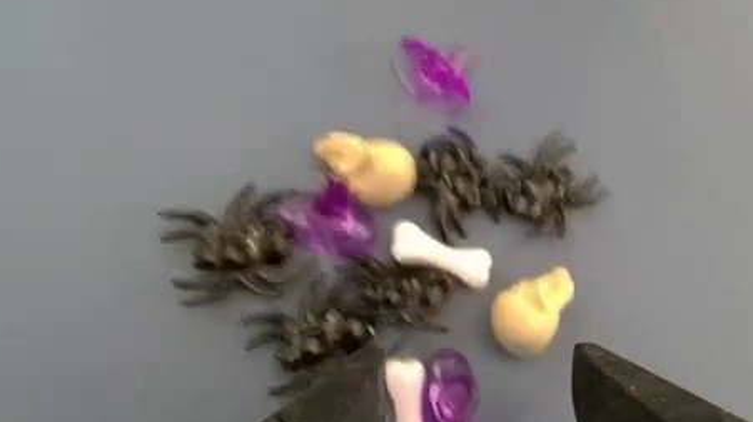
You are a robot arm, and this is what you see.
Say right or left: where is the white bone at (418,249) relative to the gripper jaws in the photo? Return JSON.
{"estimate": "left"}
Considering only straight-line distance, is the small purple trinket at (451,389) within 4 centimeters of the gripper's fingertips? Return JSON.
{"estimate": true}
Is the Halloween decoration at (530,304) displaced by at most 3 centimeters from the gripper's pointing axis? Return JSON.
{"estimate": true}
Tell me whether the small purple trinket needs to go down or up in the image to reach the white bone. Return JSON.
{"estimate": "up"}
